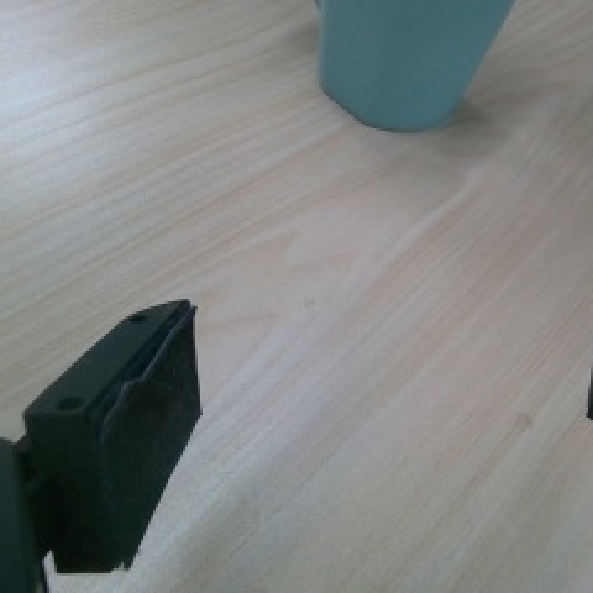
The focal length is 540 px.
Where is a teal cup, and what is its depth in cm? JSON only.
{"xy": [403, 48], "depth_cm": 21.3}
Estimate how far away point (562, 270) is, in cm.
22.5
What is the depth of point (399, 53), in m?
0.22
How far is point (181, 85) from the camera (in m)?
0.24
